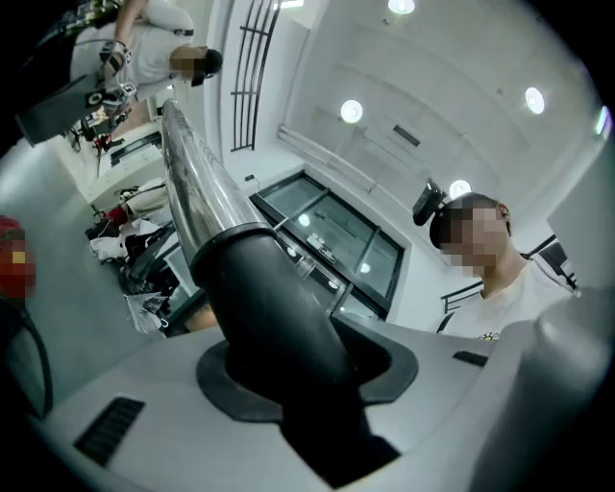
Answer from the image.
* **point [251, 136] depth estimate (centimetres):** 308
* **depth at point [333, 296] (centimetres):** 237
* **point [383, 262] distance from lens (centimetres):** 326
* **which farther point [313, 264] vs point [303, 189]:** point [303, 189]
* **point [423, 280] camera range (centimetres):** 276
